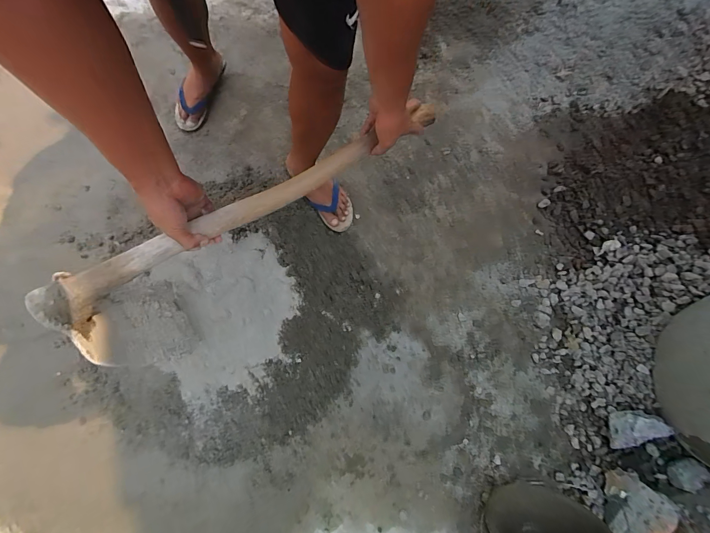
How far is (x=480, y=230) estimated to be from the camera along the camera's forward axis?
0.987 metres

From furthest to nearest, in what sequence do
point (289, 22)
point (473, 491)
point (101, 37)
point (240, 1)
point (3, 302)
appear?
point (240, 1), point (3, 302), point (473, 491), point (289, 22), point (101, 37)

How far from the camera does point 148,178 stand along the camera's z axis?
413 mm

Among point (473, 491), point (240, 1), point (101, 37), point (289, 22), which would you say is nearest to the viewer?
point (101, 37)

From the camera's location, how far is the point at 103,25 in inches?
11.73

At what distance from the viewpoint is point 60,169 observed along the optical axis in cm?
107.4

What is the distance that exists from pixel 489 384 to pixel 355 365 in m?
0.360

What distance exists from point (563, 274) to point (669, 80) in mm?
622

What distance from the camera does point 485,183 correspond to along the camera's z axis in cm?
101.4

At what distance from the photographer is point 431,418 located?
0.881m

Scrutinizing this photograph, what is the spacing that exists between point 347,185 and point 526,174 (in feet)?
1.823

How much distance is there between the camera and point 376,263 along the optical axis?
3.127 feet

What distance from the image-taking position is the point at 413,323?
0.930 meters

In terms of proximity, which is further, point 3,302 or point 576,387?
point 3,302

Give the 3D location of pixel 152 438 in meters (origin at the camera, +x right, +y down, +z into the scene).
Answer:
(-0.521, 0.443, 0.874)

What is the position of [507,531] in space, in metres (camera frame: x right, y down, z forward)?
(0.372, 0.646, 0.828)

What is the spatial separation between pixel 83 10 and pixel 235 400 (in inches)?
30.07

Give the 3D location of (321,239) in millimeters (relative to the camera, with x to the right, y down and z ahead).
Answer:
(-92, -73, 922)

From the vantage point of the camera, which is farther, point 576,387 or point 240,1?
point 240,1

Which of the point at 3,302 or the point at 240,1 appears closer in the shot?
the point at 3,302

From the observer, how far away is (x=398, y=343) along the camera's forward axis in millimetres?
916

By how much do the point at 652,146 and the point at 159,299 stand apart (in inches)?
55.00

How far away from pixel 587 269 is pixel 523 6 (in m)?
0.823
